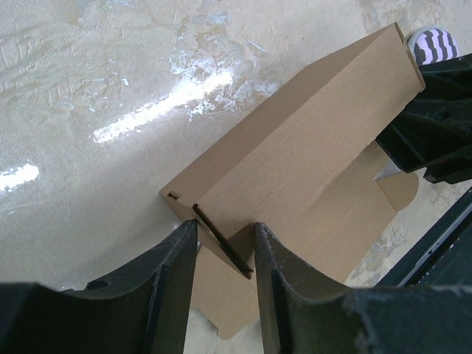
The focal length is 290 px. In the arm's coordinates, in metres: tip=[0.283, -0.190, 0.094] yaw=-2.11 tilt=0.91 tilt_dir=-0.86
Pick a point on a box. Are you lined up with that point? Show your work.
Box: at (287, 169)
Spot straight below the gripper: (224, 226)
Offset right in the image ~ 0.034 m
Offset up in the image ~ 0.029 m
Image right, in the arm's axes = (cos(yaw), sin(yaw)) = (cos(-2.11), sin(-2.11)) = (-0.513, -0.858)
Image up, in the arm's axes = (-sin(yaw), cos(yaw)) = (0.858, -0.513)
Move = offset right * image right + offset up * image up = 0.034 * (-0.513, -0.858) + 0.029 * (0.858, -0.513) = (0.007, -0.044) m
Goal = tip + move = (0.283, -0.190) + (0.007, -0.044) = (0.290, -0.234) m
Distance to move = sqrt(0.007**2 + (-0.044)**2) = 0.045 m
Lined up (within 0.02 m)? 0.045 >= 0.02, so no
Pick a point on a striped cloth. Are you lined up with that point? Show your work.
Striped cloth: at (435, 44)
Spot straight below the gripper: (224, 226)
Offset right in the image ~ 0.274 m
Offset up in the image ~ 0.178 m
Image right, in the arm's axes = (cos(yaw), sin(yaw)) = (cos(-2.11), sin(-2.11)) = (-0.513, -0.858)
Image up, in the arm's axes = (-sin(yaw), cos(yaw)) = (0.858, -0.513)
Move = offset right * image right + offset up * image up = 0.274 * (-0.513, -0.858) + 0.178 * (0.858, -0.513) = (0.012, -0.326) m
Goal = tip + move = (0.283, -0.190) + (0.012, -0.326) = (0.295, -0.516) m
Distance to move = sqrt(0.012**2 + (-0.326)**2) = 0.326 m
Lined up (within 0.02 m)? 0.326 >= 0.02, so no
